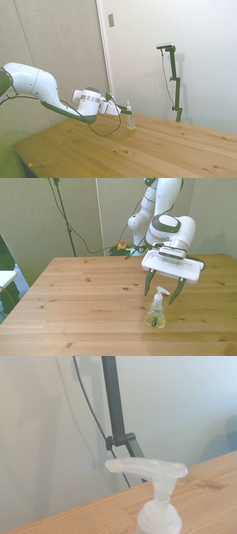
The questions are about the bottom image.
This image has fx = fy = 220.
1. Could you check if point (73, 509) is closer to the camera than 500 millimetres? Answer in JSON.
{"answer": true}
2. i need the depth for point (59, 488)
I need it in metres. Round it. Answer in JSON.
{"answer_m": 0.67}
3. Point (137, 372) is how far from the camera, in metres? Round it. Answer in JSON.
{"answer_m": 0.66}
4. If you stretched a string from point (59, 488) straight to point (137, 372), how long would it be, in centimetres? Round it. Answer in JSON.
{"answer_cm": 41}
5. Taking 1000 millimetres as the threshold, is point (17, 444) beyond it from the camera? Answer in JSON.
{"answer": false}
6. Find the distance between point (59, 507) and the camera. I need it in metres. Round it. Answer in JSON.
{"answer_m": 0.69}
